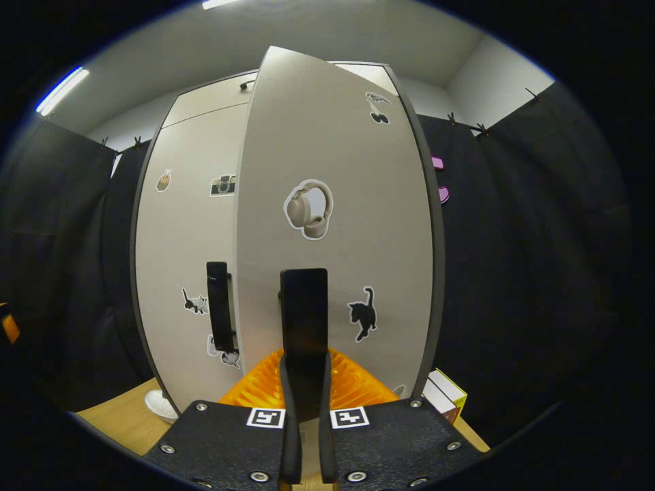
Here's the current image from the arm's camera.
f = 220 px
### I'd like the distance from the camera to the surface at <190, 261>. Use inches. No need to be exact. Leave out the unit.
7

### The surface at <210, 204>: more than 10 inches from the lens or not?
No

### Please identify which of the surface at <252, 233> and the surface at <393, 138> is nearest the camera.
surface at <252, 233>

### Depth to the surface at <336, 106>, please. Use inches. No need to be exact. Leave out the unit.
7

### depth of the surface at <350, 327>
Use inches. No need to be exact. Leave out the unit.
7

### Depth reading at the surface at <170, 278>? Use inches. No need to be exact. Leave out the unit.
7

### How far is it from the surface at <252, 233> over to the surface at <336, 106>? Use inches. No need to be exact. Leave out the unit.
7

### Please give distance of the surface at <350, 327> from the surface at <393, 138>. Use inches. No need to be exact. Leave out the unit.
9

